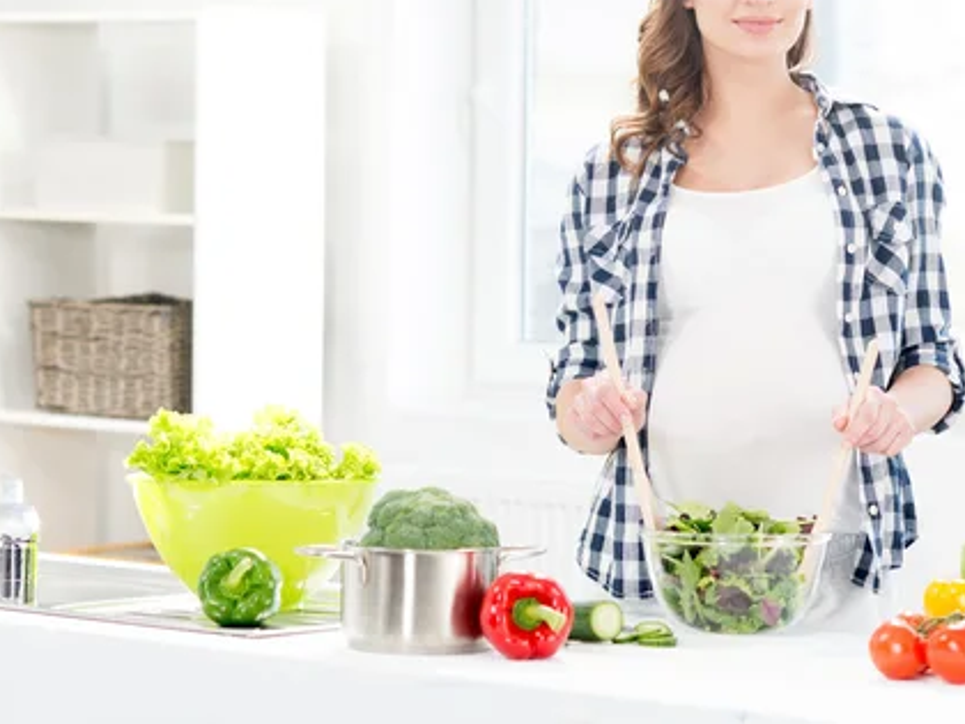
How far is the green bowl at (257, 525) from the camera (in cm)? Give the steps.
Endpoints: (129, 486), (374, 494)
Physical size: about 28.1 cm
Size in the image = sqrt((374 - 129)^2 + (494 - 486)^2) = 245 px
Focal length: about 2370 px
Depth = focal length * physical size / size in the image = 2370 * 28.1 / 245 = 271.8 cm
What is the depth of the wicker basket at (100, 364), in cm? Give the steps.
Endpoints: (32, 356), (191, 356)
Physical size: about 32.5 cm
Size in the image = 191 - 32 = 159 px
Depth = focal length * physical size / size in the image = 2370 * 32.5 / 159 = 484.4 cm
